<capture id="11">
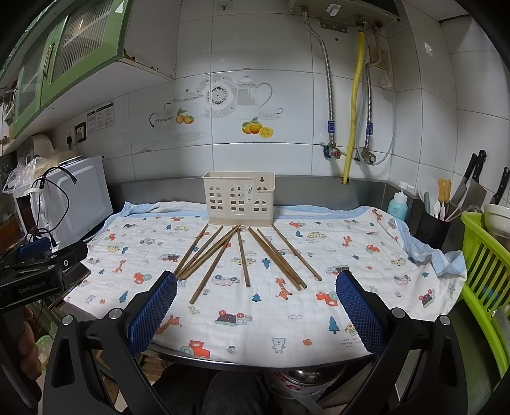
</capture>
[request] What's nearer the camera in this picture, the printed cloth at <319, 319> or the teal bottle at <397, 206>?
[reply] the printed cloth
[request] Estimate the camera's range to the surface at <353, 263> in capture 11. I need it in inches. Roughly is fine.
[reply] 16 inches
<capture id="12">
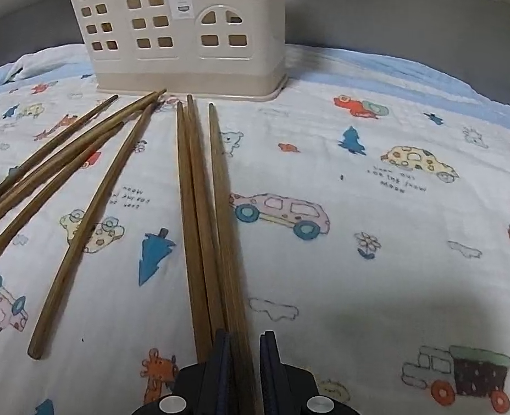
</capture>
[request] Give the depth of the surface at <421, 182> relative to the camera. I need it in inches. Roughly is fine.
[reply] 8 inches
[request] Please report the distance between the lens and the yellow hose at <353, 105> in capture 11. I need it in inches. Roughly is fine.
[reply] 19 inches
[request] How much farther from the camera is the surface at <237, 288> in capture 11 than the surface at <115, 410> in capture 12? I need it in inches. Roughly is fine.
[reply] 9 inches
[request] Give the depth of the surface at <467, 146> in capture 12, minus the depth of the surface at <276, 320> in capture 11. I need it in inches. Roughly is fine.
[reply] -2 inches
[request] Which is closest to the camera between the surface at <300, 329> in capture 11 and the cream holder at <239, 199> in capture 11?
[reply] the surface at <300, 329> in capture 11
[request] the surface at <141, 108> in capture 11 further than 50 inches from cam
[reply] no
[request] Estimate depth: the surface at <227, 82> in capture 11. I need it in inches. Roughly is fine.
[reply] 20 inches
